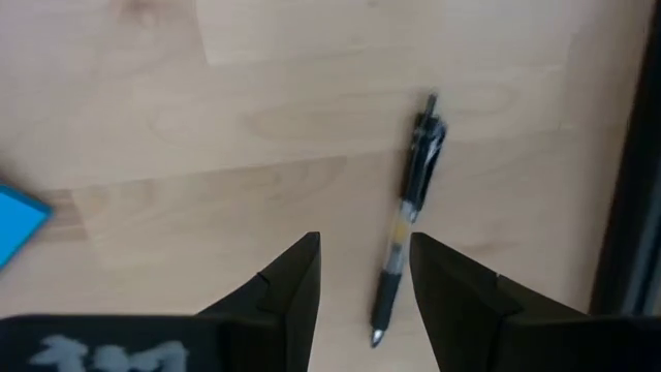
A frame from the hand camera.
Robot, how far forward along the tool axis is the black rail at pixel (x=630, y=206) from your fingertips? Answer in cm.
About 6.4 cm.

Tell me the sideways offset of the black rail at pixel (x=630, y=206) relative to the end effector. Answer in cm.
Right by 14.7 cm.

